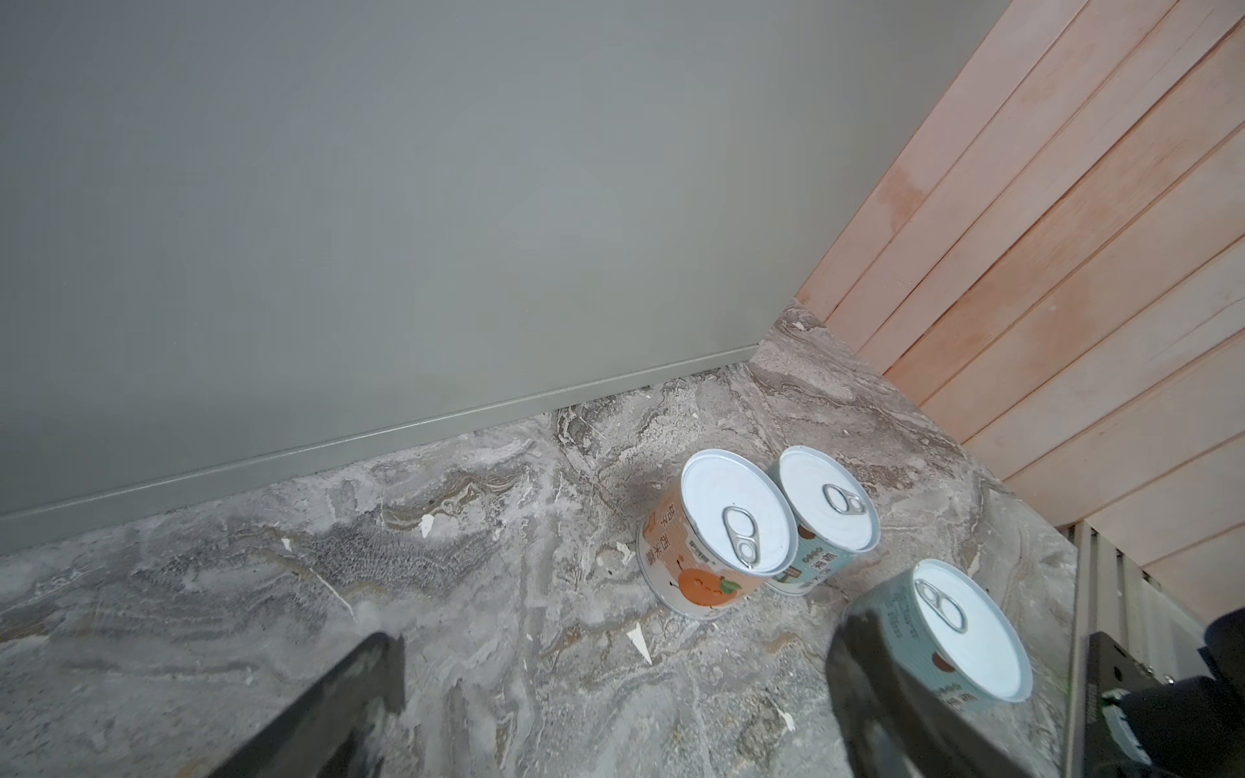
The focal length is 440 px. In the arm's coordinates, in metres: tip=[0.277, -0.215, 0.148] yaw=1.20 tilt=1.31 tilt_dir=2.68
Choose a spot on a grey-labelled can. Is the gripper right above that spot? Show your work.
Grey-labelled can: pixel (948, 636)
Spot straight below the gripper: below the picture
Offset right in the picture: about 0.237 m
Offset up in the picture: about 0.062 m
Picture right, in the arm's axes = (cos(yaw), sin(yaw)) = (cos(1.20), sin(1.20)) = (0.362, 0.932)
Picture up, in the arm's axes = (-sin(yaw), cos(yaw)) = (-0.932, 0.362)
Move = offset right * picture right + offset up * picture up = 0.237 * (0.362, 0.932) + 0.062 * (-0.932, 0.362) = (0.028, 0.243) m
Target = tip + move = (0.277, -0.215) + (0.028, 0.243) = (0.305, 0.028) m
Distance to move = sqrt(0.028^2 + 0.243^2) = 0.245 m
Lined up (within 0.02 m)? 0.245 >= 0.02, so no
